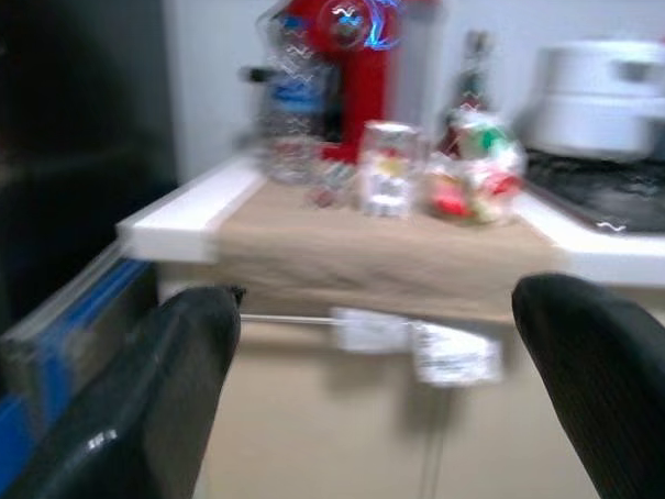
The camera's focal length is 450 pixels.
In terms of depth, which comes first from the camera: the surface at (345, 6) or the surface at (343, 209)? surface at (343, 209)
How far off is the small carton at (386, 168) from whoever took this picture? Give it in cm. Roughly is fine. 48
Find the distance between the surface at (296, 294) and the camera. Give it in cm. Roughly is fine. 46
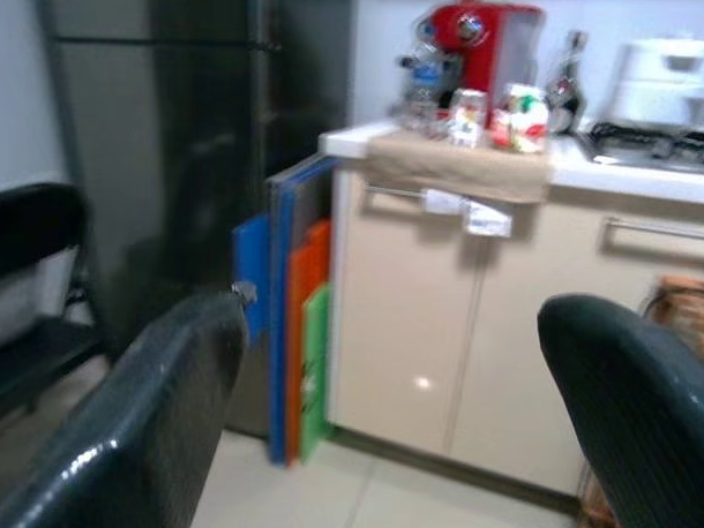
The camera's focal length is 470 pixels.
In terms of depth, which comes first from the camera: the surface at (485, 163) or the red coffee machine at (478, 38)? surface at (485, 163)
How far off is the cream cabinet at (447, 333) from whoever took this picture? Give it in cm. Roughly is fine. 95
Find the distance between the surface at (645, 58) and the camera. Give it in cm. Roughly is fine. 92
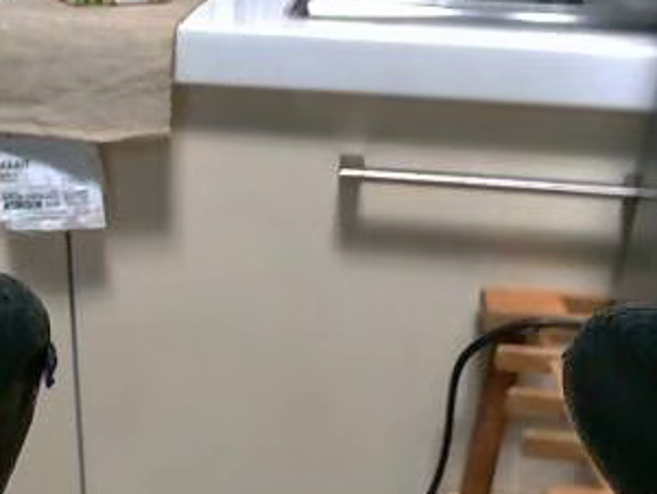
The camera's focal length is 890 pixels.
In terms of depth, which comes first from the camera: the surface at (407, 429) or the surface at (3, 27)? surface at (3, 27)
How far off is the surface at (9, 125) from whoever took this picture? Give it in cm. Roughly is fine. 54
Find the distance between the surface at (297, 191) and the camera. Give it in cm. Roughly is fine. 58
